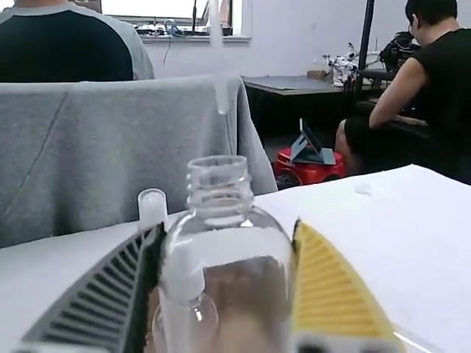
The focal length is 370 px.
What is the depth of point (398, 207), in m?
0.539
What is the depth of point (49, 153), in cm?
46.4
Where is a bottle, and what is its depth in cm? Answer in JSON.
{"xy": [228, 251], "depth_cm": 10.9}
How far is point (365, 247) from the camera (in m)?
0.439
